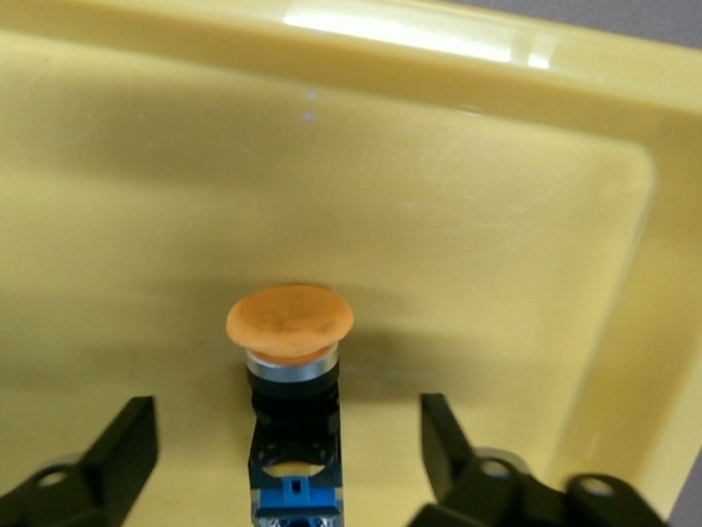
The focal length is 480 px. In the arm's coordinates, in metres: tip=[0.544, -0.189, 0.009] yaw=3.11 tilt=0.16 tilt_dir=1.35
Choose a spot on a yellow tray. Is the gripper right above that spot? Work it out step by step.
Yellow tray: at (163, 135)
Going straight down, the gripper lands at: (288, 406)
Gap right in the picture ≈ -0.039 m
Gap up in the picture ≈ 0.090 m
Picture right, in the arm's axes = (cos(yaw), sin(yaw)) = (cos(3.11), sin(3.11)) = (-1.000, 0.032)
Picture up, in the arm's axes = (-sin(yaw), cos(yaw)) = (-0.032, -1.000)
Move = gap right × picture right + gap up × picture up = -0.039 × (-1.000, 0.032) + 0.090 × (-0.032, -1.000) = (0.036, -0.091) m
New position = tip + move = (0.544, -0.189) + (0.036, -0.091) = (0.580, -0.280) m
Distance to move = √(0.036² + (-0.091)²) = 0.098 m
Lined up (within 0.02 m)? 0.098 ≥ 0.02, so no
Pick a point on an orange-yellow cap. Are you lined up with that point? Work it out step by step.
Orange-yellow cap: at (288, 323)
Going straight down, the gripper lands at: (288, 406)
Gap right in the picture ≈ 0.002 m
Gap up in the picture ≈ 0.037 m
Picture right, in the arm's axes = (cos(yaw), sin(yaw)) = (cos(3.11), sin(3.11)) = (-1.000, 0.032)
Picture up, in the arm's axes = (-sin(yaw), cos(yaw)) = (-0.032, -1.000)
Move = gap right × picture right + gap up × picture up = 0.002 × (-1.000, 0.032) + 0.037 × (-0.032, -1.000) = (-0.003, -0.037) m
New position = tip + move = (0.544, -0.189) + (-0.003, -0.037) = (0.541, -0.226) m
Distance to move = √((-0.003)² + (-0.037)²) = 0.037 m
Lined up (within 0.02 m)? 0.037 ≥ 0.02, so no
